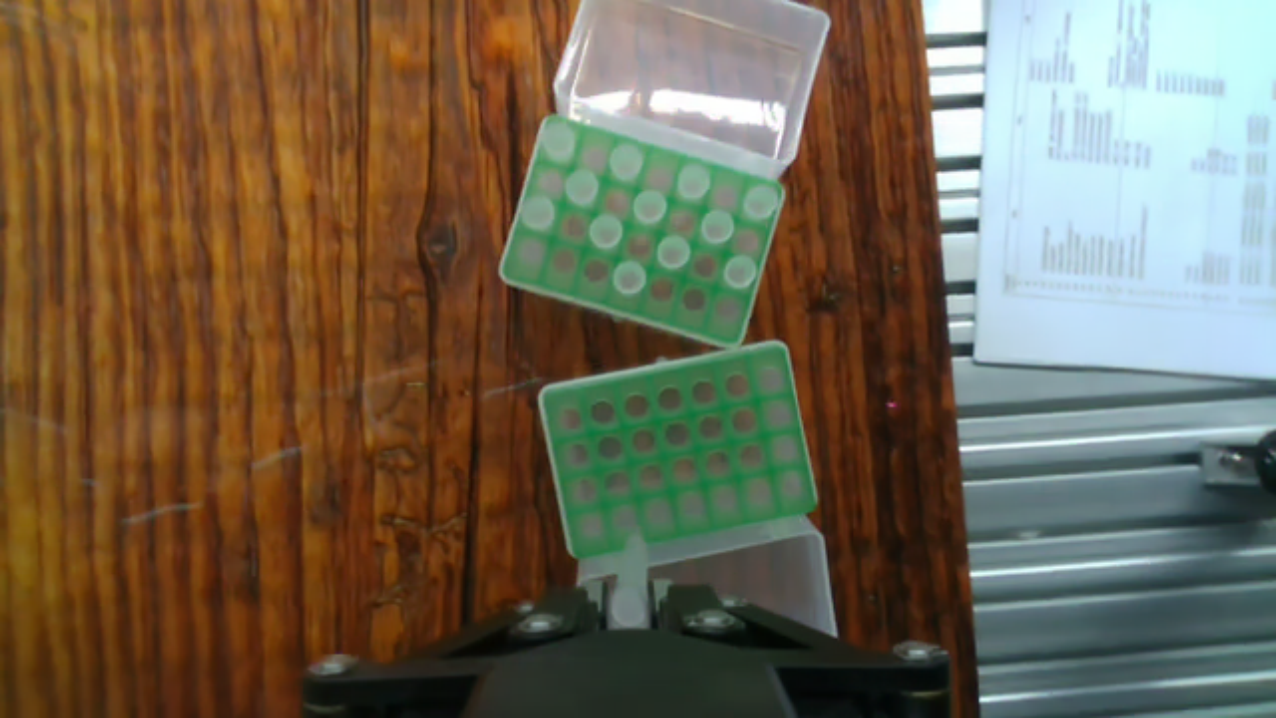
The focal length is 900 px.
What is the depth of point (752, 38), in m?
0.577
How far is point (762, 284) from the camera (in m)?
0.577
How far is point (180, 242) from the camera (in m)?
0.560
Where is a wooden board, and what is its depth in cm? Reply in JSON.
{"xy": [282, 359], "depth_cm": 56.2}
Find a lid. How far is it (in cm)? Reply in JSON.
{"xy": [684, 70], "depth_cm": 57.5}
